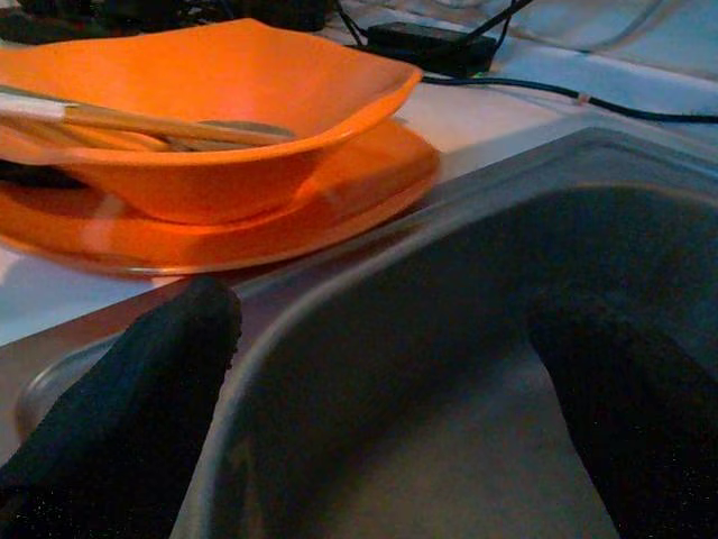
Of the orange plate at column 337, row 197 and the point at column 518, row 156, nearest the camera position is the orange plate at column 337, row 197.
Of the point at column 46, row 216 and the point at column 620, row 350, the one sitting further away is the point at column 46, row 216.
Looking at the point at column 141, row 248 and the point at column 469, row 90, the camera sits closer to the point at column 141, row 248.
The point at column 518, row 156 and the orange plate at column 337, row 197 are 5.6 inches apart.
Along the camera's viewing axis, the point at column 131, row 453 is 2.4 inches out.
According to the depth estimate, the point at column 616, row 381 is 2.8 inches from the camera.
